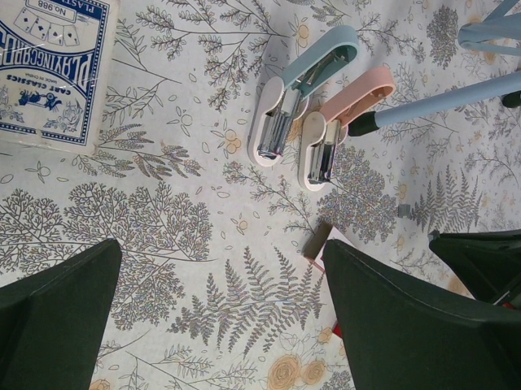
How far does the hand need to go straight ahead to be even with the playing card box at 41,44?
roughly 9.6 cm

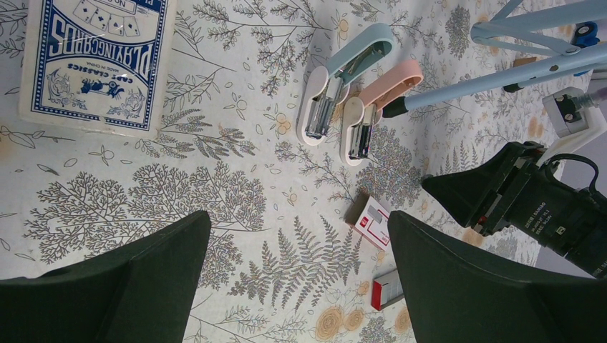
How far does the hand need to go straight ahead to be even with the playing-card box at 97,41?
roughly 8.0 cm

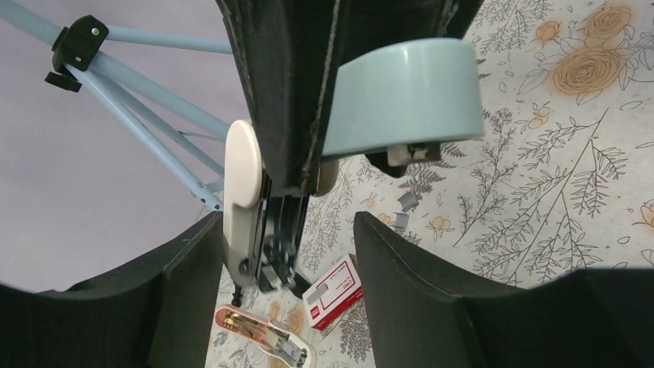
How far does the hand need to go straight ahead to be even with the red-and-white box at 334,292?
roughly 4.5 cm

